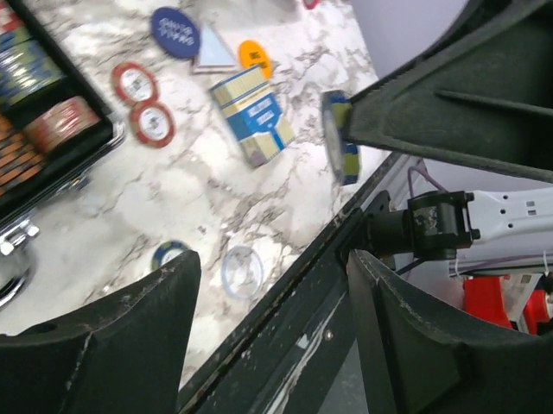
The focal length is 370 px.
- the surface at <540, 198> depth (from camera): 41.9 cm
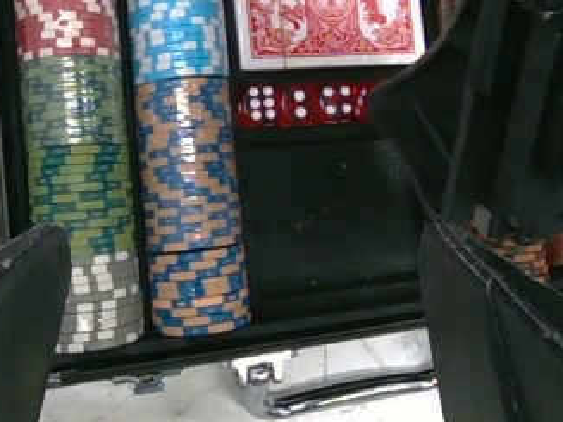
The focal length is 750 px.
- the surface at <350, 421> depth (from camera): 36.0 cm
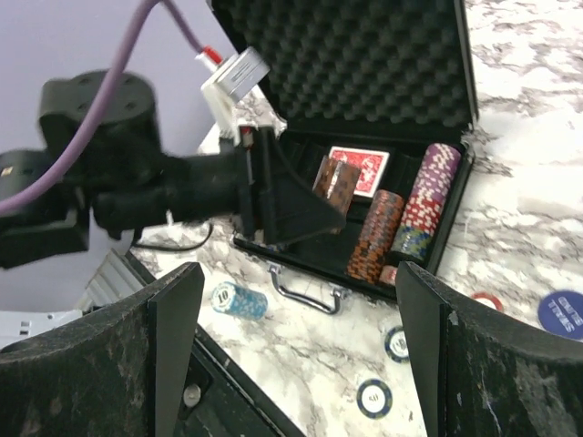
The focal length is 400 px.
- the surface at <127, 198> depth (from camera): 30.6 cm
